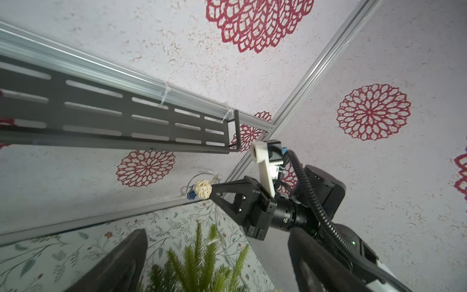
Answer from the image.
Do you know how far the fingertips are from the cream ball seen at x=202, y=189? Use centimeters. Something like 17.1 cm.
